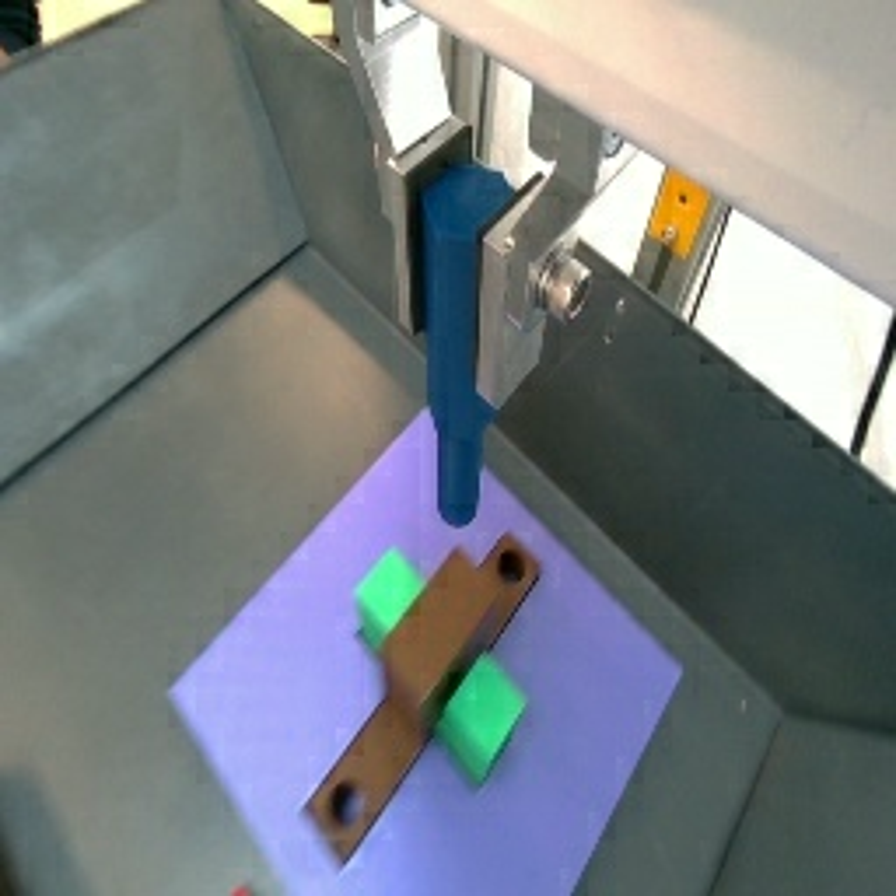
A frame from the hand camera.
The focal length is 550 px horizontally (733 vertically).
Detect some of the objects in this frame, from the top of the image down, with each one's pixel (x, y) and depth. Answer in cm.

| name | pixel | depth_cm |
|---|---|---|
| green block | [393, 586] | 31.0 |
| brown bracket | [463, 610] | 28.0 |
| purple square board | [285, 684] | 33.9 |
| green block | [477, 726] | 27.9 |

